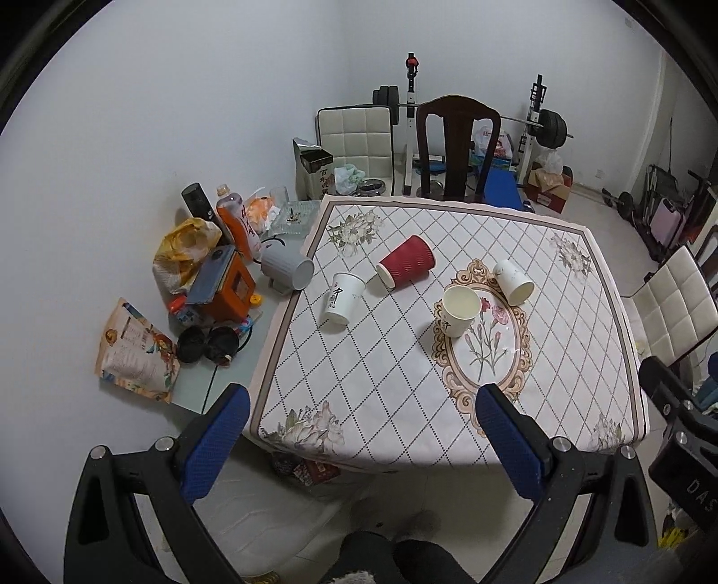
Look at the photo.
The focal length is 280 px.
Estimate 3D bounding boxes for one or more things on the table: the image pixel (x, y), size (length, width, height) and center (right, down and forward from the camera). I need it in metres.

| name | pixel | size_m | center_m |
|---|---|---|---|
| white paper cup | [461, 304] | [0.067, 0.065, 0.084] | [0.183, 0.041, 0.488] |
| white paper cup | [516, 285] | [0.096, 0.064, 0.066] | [0.321, -0.020, 0.528] |
| white paper cup | [347, 289] | [0.087, 0.057, 0.065] | [-0.027, 0.020, 0.542] |
| red paper cup | [413, 258] | [0.112, 0.063, 0.078] | [0.095, -0.053, 0.573] |

